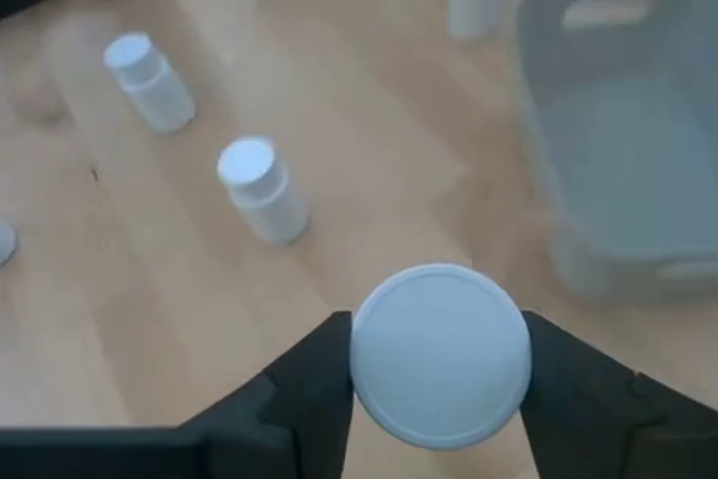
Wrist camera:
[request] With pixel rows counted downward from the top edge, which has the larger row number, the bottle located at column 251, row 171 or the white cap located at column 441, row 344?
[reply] the white cap
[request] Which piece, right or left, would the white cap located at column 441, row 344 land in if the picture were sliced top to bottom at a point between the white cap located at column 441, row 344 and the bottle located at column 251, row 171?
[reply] right
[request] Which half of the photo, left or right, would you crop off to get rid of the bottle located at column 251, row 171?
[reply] left
